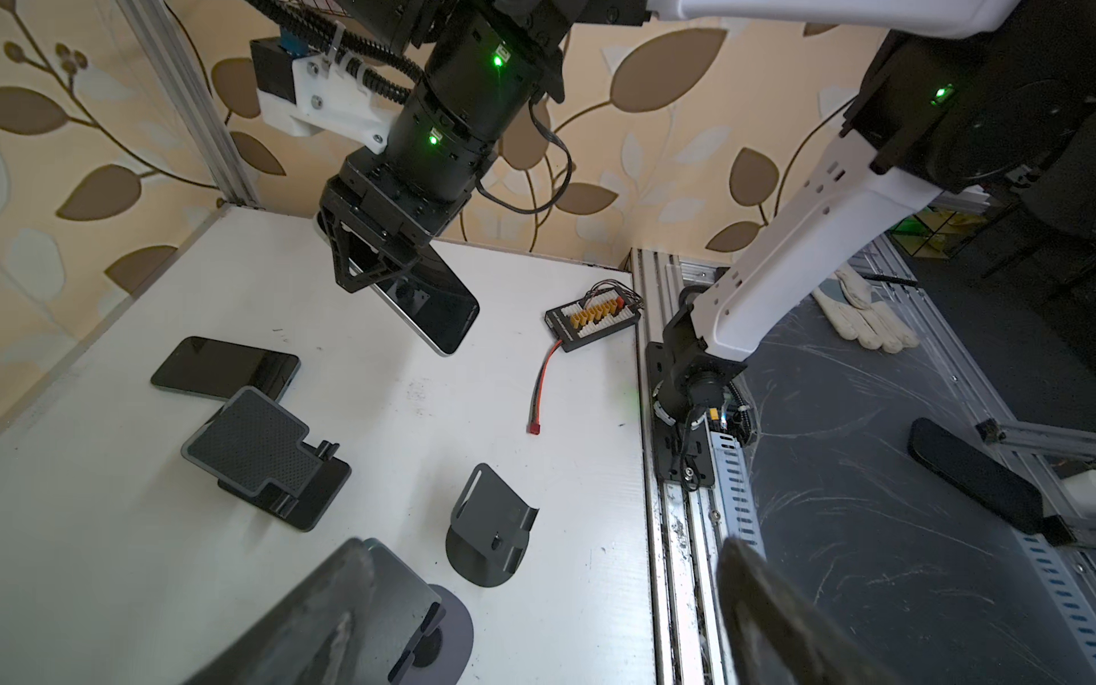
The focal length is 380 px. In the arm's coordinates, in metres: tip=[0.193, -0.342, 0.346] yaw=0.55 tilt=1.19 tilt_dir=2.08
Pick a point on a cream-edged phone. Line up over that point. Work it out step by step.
Cream-edged phone: at (432, 301)
Going straight down, the gripper lands at: (509, 658)
Gap right in the picture ≈ -0.084 m
Gap up in the picture ≈ 0.212 m
Picture right, in the arm's axes = (cos(yaw), sin(yaw)) = (cos(0.55), sin(0.55)) = (0.853, 0.523)
Picture up, in the arm's axes = (-sin(yaw), cos(yaw)) = (-0.523, 0.853)
Move = gap right × picture right + gap up × picture up = -0.084 × (0.853, 0.523) + 0.212 × (-0.523, 0.853) = (-0.183, 0.137) m
Goal = tip + move = (0.193, -0.342) + (-0.183, 0.137) = (0.010, -0.205) m
Distance to move = √((-0.183)² + 0.137²) = 0.229 m
Lined up before moving (within 0.02 m)? 0.229 ≥ 0.02, so no
